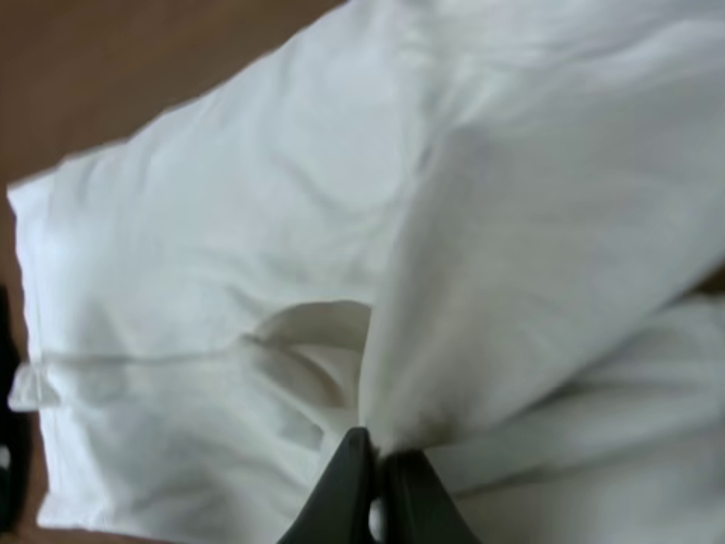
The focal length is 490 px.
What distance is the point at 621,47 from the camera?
17.5 centimetres

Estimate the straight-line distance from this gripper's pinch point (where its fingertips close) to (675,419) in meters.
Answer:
0.133

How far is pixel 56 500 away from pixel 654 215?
1.774 feet

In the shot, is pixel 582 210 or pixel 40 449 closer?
pixel 582 210

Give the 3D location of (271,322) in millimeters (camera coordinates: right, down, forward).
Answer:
(-53, 30, 291)

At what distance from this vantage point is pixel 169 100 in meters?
0.357

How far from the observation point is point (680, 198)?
16.7 cm

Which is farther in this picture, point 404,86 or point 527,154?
point 404,86

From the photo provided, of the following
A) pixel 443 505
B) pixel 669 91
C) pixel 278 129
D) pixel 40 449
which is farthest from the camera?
pixel 40 449

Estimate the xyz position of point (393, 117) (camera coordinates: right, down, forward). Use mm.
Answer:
(14, -70, 220)

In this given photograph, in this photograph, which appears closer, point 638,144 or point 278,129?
point 638,144

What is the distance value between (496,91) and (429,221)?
0.059 meters

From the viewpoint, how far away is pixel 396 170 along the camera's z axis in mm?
221

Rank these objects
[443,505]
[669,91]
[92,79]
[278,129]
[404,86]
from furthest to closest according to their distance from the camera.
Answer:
[92,79] → [278,129] → [404,86] → [669,91] → [443,505]

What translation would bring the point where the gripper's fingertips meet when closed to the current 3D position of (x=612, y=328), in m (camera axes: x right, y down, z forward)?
(0.090, -0.013, 0.086)

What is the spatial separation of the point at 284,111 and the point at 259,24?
0.094m

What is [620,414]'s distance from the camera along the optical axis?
0.174m

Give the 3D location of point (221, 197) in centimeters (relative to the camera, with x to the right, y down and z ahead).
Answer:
(-8.0, -4.3, 28.3)

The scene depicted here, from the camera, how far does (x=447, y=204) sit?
203mm

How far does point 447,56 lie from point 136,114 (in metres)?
0.273

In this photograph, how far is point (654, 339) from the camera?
6.96 inches

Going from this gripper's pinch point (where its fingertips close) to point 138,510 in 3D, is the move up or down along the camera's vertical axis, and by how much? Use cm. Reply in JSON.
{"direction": "down", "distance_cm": 14.8}

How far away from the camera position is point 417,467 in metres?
0.072

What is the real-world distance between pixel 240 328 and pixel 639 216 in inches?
8.66

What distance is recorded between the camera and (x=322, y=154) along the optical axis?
24.3cm

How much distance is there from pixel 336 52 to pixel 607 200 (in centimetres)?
14.1

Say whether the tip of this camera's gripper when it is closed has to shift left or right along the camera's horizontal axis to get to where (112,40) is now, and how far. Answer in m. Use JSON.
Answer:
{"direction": "left", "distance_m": 0.202}
